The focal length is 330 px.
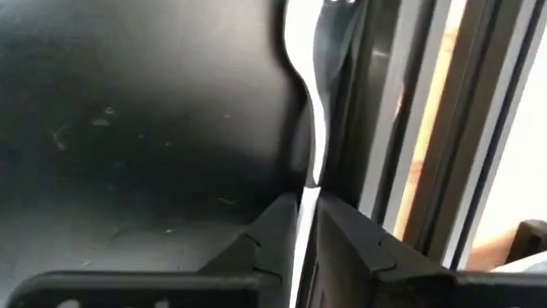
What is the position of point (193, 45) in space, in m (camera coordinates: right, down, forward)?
(-0.018, -0.024, 0.074)

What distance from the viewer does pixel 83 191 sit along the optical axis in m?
0.074

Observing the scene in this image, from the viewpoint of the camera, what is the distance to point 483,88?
116 mm

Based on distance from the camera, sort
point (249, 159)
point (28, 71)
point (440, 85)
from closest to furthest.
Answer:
point (28, 71) → point (249, 159) → point (440, 85)

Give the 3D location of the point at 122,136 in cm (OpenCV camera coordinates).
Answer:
(-3.4, -0.4, 7.4)

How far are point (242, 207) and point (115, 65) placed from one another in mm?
49

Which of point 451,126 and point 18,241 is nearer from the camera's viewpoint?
point 18,241

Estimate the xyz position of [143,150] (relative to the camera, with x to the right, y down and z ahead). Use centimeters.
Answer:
(-3.0, -0.1, 7.7)

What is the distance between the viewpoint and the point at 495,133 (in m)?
0.126

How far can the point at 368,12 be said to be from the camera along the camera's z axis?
0.297ft

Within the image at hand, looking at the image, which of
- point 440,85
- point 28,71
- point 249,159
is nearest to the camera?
point 28,71

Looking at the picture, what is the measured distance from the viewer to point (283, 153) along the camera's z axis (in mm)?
96

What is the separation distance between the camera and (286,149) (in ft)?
0.315

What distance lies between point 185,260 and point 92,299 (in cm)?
5.9

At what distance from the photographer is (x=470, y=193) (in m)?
0.128

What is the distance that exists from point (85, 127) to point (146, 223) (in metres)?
0.028

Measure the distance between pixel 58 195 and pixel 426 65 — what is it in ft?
0.332

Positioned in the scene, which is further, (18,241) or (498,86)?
(498,86)

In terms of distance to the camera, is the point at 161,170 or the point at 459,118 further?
the point at 459,118

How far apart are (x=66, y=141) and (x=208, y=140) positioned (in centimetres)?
3.1

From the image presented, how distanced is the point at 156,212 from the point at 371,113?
64 millimetres

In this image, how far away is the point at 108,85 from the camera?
69 millimetres

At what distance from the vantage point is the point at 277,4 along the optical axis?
0.263 ft
